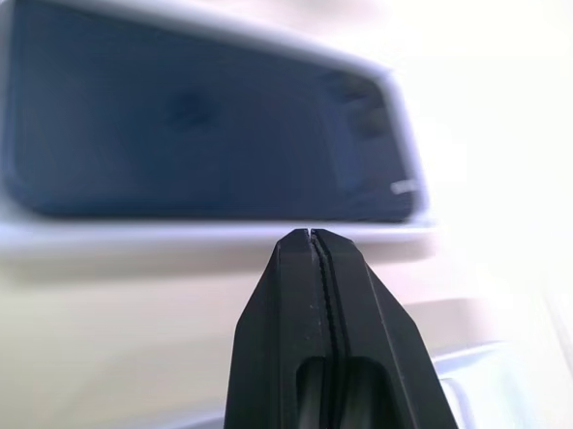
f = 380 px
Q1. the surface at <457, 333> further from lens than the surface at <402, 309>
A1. Yes

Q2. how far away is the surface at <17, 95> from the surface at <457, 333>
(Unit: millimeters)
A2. Roughly 188 millimetres in a straight line.

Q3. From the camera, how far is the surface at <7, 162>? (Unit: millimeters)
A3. It's roughly 104 millimetres from the lens.

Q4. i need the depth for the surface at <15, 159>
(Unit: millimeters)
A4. Approximately 105 millimetres.

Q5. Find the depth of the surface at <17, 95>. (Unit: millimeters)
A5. It's 108 millimetres away.

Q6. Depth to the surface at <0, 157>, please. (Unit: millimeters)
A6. I'd say 104 millimetres.

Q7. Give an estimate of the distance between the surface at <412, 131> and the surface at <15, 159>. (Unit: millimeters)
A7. Straight line: 177 millimetres.

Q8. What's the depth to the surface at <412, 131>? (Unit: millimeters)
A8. Maybe 204 millimetres.

